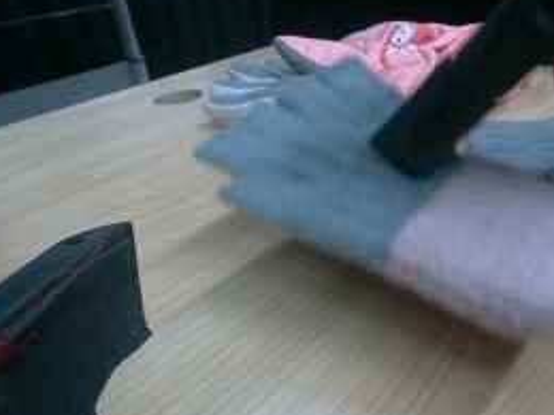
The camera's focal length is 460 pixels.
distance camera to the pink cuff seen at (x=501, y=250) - 13.3 cm
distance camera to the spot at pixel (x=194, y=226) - 25.7 cm
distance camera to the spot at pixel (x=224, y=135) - 20.9 cm
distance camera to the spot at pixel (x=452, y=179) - 15.8 cm
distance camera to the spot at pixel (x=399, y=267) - 13.9 cm
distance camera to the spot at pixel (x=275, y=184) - 17.6 cm
